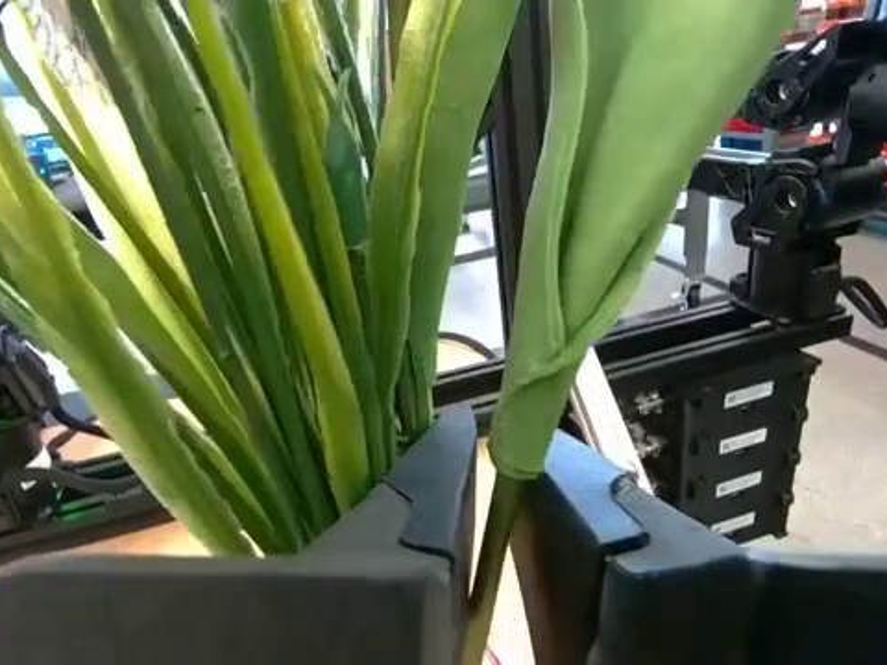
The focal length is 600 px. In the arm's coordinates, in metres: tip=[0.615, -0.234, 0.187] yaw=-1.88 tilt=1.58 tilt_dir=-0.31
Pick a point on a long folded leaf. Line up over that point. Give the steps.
Long folded leaf: pixel (573, 278)
Where the gripper would land: (485, 442)
Gap right in the picture ≈ 0.014 m
Gap up in the picture ≈ -0.020 m, after correcting for the viewing angle (in raw pixels, the point is above the landing spot)
Picture right, in the arm's axes = (cos(yaw), sin(yaw)) = (cos(-1.88), sin(-1.88)) = (-0.304, -0.953)
Picture up, in the arm's axes = (-sin(yaw), cos(yaw)) = (0.953, -0.304)
Move = gap right × picture right + gap up × picture up = 0.014 × (-0.304, -0.953) + (-0.020) × (0.953, -0.304) = (-0.023, -0.007) m
Goal = tip + move = (0.615, -0.234) + (-0.023, -0.007) = (0.592, -0.241) m
Length of the move = √((-0.023)² + (-0.007)²) = 0.024 m
Lined up before the move (within 0.02 m)? 0.024 ≥ 0.02, so no
